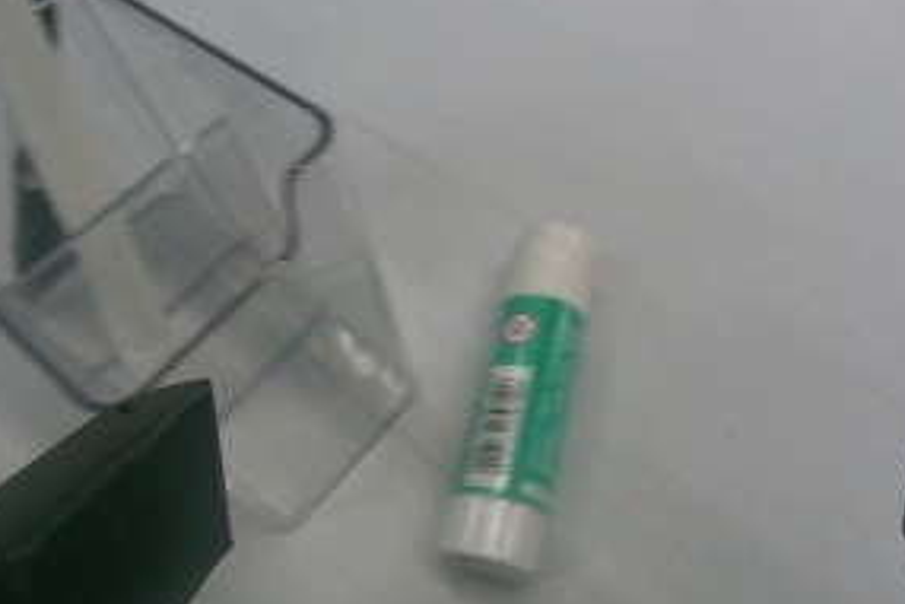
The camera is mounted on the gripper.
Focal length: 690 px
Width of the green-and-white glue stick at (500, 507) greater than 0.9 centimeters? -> yes
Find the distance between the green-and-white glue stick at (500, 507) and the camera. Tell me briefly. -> From the viewpoint of this photo, the green-and-white glue stick at (500, 507) is 16.3 centimeters away.
